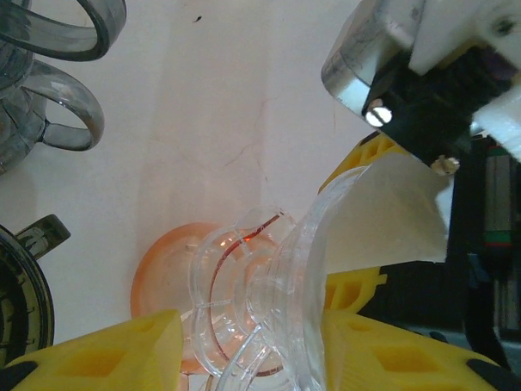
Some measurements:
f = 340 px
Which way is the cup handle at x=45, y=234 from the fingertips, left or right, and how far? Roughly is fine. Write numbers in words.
left nine centimetres

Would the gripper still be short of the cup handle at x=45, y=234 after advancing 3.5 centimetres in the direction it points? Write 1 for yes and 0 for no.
1

